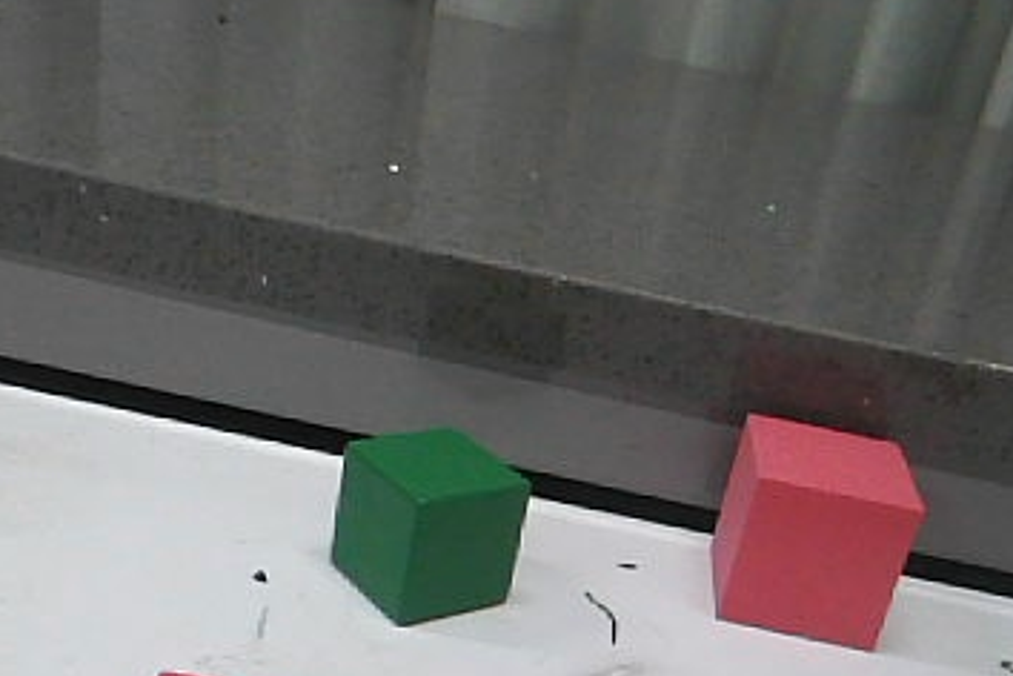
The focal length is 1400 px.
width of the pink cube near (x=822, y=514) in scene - 2.7 inches
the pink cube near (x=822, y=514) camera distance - 19.5 inches
